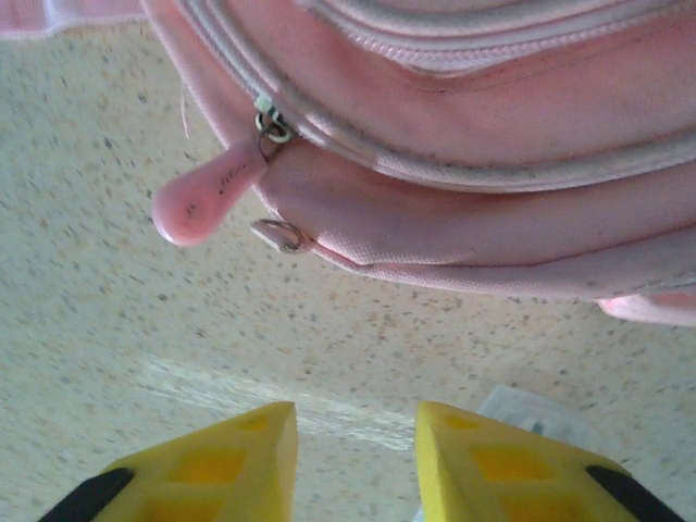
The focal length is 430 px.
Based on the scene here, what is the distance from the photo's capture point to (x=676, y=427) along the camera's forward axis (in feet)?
0.587

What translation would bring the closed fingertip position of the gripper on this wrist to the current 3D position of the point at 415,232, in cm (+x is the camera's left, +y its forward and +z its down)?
(-1.5, 1.0, -4.3)

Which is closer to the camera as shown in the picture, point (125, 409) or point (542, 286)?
point (542, 286)

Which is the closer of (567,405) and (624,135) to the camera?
(624,135)

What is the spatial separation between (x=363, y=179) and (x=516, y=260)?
4.2cm

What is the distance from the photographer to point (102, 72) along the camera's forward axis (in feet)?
0.620

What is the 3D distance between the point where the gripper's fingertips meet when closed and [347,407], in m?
0.107

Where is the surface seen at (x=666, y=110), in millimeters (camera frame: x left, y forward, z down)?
(-64, 86, -32)

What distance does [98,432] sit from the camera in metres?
0.214

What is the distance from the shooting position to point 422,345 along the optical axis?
18.8cm

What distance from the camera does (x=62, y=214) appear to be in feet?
0.659

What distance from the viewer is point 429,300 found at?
0.185 meters

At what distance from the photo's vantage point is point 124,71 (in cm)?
18.8

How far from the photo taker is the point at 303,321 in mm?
193

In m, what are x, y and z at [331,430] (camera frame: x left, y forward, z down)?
(0.009, 0.198, 0.077)

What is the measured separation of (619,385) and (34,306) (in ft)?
0.902

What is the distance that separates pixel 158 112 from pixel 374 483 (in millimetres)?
197

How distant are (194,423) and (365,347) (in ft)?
0.308

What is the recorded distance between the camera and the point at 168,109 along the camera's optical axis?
0.188 meters

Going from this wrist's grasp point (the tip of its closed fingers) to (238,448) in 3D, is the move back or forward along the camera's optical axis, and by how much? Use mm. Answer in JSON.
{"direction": "back", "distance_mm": 22}

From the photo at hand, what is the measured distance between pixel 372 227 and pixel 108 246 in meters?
0.154

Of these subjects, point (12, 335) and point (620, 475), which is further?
point (12, 335)

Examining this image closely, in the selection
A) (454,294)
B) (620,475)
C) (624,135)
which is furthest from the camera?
(454,294)

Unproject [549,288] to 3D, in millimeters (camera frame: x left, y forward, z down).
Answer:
(-47, 100, 6)

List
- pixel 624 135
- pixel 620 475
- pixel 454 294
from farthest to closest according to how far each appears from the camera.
1. pixel 454 294
2. pixel 624 135
3. pixel 620 475

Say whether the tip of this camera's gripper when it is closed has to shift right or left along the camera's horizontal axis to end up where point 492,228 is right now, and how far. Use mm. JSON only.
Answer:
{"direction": "right", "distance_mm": 32}

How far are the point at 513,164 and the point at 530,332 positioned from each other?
4.27 inches
